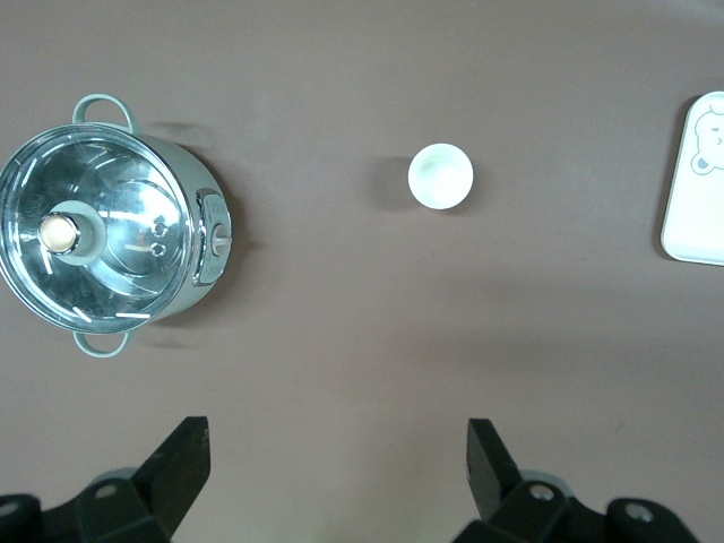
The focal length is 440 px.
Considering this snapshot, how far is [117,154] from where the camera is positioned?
523 millimetres

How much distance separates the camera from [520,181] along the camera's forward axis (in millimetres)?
600

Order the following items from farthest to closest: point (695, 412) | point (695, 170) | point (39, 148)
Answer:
1. point (695, 412)
2. point (695, 170)
3. point (39, 148)

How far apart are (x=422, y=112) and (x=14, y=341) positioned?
0.701 m

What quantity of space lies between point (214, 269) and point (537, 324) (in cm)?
45.0

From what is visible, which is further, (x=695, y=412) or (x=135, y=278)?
(x=695, y=412)

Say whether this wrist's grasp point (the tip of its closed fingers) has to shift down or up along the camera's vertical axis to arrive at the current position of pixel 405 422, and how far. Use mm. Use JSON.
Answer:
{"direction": "down", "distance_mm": 156}

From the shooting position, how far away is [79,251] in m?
0.466

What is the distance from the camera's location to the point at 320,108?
0.601 meters

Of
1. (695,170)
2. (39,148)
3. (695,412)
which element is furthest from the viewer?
(695,412)

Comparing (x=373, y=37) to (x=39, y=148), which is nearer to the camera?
(x=39, y=148)

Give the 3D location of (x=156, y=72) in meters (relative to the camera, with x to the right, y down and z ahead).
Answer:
(-0.291, -0.284, 0.606)

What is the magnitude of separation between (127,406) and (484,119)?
0.678 m

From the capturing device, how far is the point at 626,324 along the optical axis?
2.027 feet

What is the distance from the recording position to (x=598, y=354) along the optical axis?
2.052 feet

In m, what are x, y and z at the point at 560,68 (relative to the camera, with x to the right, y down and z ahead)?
(0.259, -0.277, 0.579)

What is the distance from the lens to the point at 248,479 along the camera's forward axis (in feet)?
2.226

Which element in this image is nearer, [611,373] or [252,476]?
[611,373]

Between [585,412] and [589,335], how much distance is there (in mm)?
116

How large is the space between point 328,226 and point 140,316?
0.266m

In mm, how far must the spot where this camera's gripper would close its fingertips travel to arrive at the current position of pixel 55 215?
439

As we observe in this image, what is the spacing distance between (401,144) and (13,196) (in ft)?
1.556

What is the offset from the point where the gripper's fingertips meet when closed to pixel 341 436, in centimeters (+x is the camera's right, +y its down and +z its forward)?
(-2.7, 17.9, 49.7)

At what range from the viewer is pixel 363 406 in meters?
0.653

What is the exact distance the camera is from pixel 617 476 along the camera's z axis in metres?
0.647

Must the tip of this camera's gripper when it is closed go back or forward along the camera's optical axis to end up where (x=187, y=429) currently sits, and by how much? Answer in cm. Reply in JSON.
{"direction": "back", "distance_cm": 2.4}

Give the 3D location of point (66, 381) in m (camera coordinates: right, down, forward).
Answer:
(-0.464, 0.163, 0.673)
